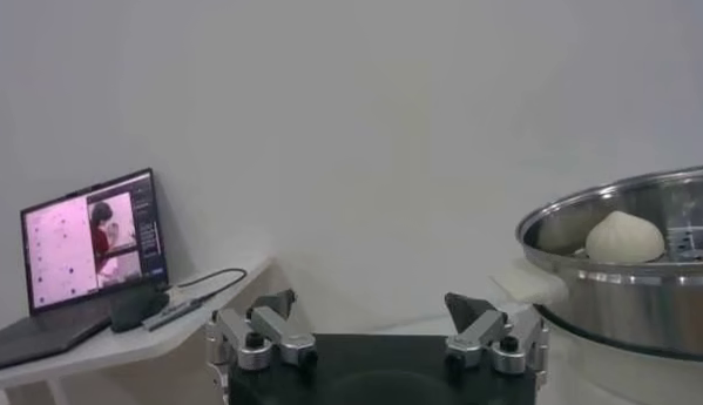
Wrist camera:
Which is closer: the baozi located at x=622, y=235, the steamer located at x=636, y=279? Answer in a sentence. Of the baozi located at x=622, y=235 and the steamer located at x=636, y=279, the shallower in depth is the steamer.
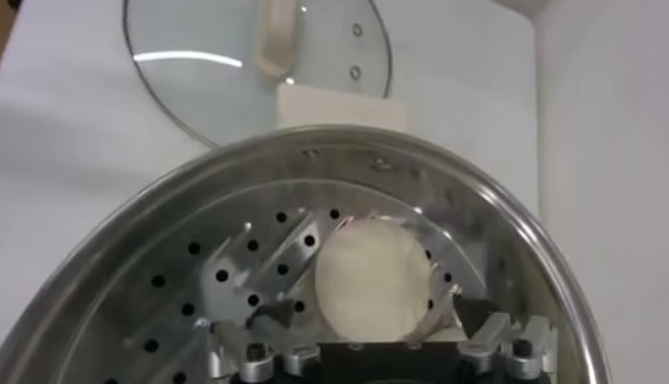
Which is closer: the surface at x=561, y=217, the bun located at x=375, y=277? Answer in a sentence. Of the surface at x=561, y=217 and the bun located at x=375, y=277, the shallower in depth is the bun located at x=375, y=277.
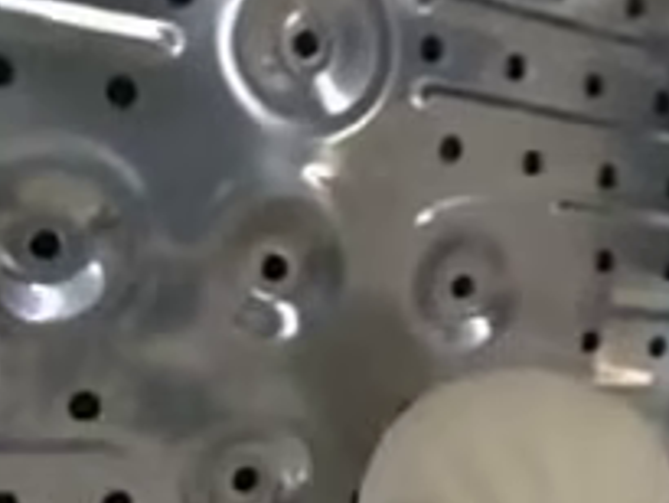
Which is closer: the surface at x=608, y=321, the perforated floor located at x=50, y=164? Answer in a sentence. Of the surface at x=608, y=321 and the perforated floor located at x=50, y=164, the shallower in depth is the perforated floor located at x=50, y=164.
